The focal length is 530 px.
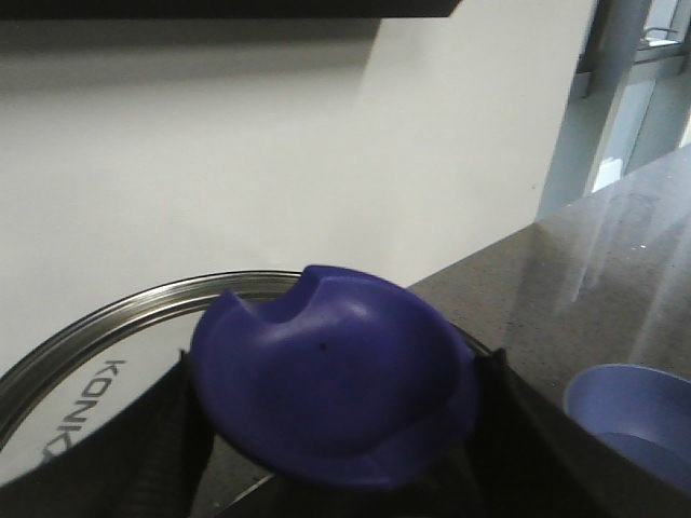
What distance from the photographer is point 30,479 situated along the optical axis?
67 millimetres

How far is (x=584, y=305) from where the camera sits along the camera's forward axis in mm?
618

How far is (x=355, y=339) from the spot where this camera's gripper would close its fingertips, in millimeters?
13

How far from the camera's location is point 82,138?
297 millimetres

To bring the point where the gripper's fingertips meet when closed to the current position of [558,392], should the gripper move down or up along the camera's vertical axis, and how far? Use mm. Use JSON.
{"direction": "down", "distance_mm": 108}

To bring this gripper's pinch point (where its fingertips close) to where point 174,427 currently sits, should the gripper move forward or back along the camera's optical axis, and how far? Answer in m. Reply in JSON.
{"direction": "back", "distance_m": 0.031}

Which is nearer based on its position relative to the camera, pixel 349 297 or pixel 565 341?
pixel 349 297

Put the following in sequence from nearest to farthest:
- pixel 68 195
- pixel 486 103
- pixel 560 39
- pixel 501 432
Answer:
pixel 501 432 → pixel 68 195 → pixel 486 103 → pixel 560 39

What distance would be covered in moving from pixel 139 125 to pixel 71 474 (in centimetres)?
28.1

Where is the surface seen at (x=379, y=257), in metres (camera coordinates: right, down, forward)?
(0.035, 0.021, 0.551)

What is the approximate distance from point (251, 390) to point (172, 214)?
0.270m

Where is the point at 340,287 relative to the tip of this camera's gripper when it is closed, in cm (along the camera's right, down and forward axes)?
(-0.1, -2.1, 1.5)

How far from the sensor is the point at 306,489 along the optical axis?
8.9 cm

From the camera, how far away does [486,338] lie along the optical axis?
0.546 meters

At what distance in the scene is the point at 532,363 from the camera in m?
0.520

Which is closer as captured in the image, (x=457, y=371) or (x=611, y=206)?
(x=457, y=371)

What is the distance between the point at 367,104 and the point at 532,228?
0.431 metres

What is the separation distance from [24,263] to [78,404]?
192 millimetres

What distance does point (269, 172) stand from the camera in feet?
1.314

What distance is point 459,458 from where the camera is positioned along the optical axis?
0.486ft

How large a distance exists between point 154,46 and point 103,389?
22.1 centimetres

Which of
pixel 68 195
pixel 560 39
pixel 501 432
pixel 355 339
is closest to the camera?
pixel 501 432

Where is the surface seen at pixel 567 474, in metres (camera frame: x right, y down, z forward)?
(0.030, 0.032, 0.072)

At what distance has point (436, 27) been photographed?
1.543 ft

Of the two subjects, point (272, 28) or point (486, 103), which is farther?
point (486, 103)

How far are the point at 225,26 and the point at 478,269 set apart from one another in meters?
0.446

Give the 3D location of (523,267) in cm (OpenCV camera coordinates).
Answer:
(22.5, 3.8, 67.9)
